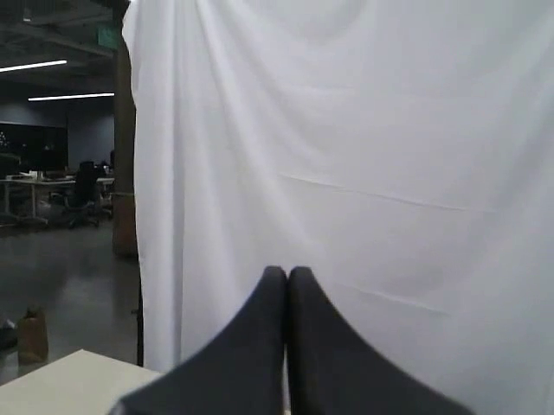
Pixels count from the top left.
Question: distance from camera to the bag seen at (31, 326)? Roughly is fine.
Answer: 2.47 meters

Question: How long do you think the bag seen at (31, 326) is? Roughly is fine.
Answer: 0.31 meters

